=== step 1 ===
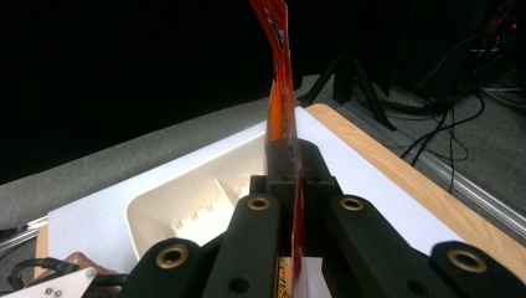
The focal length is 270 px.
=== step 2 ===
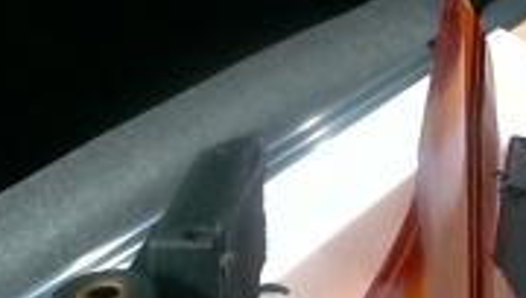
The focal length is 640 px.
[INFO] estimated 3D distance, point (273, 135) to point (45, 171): 0.54 m
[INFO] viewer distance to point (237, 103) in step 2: 1.44 m
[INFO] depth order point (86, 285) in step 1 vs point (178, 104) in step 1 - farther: point (178, 104) in step 1
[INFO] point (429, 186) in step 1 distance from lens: 0.44 m
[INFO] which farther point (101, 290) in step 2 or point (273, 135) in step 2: point (273, 135) in step 2
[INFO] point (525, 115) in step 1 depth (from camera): 1.42 m
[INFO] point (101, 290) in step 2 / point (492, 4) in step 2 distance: 1.53 m
